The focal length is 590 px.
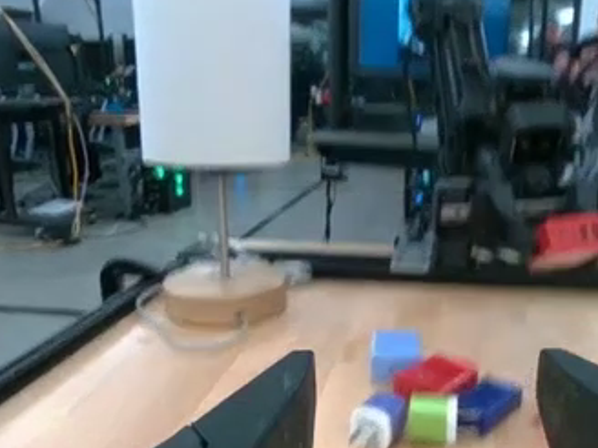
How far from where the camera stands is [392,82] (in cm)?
123.3

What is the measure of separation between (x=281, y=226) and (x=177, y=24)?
3.754 metres

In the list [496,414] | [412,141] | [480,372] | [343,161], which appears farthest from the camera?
[343,161]

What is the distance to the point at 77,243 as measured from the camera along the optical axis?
447.9cm

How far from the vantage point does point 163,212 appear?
5.307 meters

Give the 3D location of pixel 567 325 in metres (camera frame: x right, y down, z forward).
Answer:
(0.291, 0.109, 0.603)

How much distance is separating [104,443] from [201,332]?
0.654 feet

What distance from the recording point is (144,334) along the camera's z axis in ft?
2.056

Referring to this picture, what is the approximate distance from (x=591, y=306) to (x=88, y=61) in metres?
5.073

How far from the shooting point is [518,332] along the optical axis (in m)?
0.588

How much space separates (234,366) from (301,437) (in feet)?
1.541

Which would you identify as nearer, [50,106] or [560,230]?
[560,230]

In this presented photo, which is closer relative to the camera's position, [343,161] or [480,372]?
[480,372]

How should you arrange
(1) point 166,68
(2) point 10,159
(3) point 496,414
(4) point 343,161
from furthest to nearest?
(2) point 10,159 → (4) point 343,161 → (1) point 166,68 → (3) point 496,414

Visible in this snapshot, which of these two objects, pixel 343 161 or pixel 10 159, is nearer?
pixel 343 161

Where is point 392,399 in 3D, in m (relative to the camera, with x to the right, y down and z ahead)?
(0.069, 0.128, 0.418)

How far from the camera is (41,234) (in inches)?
178.97

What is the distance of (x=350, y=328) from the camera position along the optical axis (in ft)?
2.030

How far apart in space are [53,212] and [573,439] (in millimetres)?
4880

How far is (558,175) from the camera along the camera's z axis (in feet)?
1.670

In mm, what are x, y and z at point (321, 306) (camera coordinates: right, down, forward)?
(28, 96, 683)

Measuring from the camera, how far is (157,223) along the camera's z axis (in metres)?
4.987

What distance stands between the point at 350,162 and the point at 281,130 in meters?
0.671
